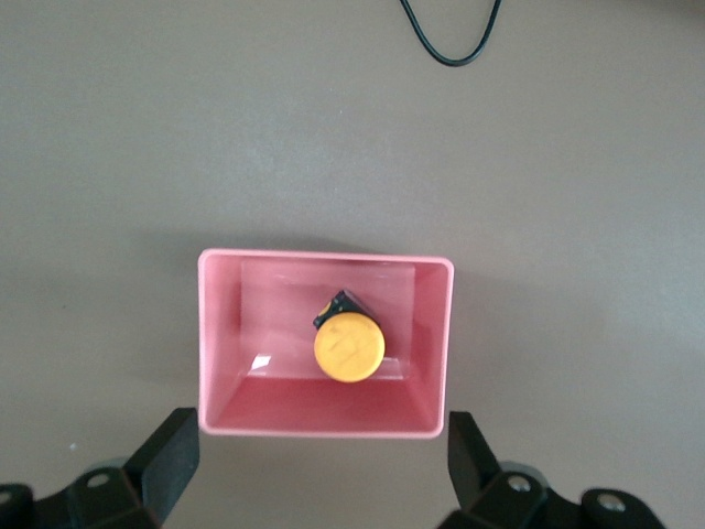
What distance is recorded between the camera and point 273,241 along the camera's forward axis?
30.4 cm

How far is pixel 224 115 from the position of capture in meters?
0.294

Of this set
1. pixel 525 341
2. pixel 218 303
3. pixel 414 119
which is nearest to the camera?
pixel 218 303

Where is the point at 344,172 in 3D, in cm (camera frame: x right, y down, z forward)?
(-0.8, -6.6, 30.2)

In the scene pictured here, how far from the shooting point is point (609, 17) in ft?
0.982

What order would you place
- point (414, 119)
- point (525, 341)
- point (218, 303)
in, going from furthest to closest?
point (525, 341)
point (414, 119)
point (218, 303)

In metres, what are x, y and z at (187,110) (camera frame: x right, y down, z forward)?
(-0.116, -0.107, 0.292)

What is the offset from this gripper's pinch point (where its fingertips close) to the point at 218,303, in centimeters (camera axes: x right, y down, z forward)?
(-7.3, -3.7, 9.6)

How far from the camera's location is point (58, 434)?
31.2 centimetres

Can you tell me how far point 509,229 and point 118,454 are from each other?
0.335m

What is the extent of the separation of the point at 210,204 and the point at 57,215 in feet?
0.350

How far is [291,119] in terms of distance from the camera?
11.66 inches

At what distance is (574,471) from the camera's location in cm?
33.5

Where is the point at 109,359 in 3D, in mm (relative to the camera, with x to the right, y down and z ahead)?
(-179, 68, 308)

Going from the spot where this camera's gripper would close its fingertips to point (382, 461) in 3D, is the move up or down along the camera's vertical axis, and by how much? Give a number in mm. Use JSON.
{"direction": "down", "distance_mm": 90}

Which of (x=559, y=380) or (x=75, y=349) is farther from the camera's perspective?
(x=559, y=380)

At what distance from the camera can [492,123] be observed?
303 millimetres

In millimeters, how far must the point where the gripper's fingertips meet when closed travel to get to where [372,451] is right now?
183

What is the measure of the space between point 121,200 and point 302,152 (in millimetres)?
131

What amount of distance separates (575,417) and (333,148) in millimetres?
277

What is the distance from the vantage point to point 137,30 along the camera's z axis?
11.22 inches

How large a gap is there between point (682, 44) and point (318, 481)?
418 mm

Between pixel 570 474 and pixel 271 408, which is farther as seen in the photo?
pixel 570 474

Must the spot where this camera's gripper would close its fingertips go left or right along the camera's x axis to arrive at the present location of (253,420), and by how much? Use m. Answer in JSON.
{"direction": "left", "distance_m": 0.051}

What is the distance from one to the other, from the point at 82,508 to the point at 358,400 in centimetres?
21.1

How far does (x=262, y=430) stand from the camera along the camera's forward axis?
0.252 meters
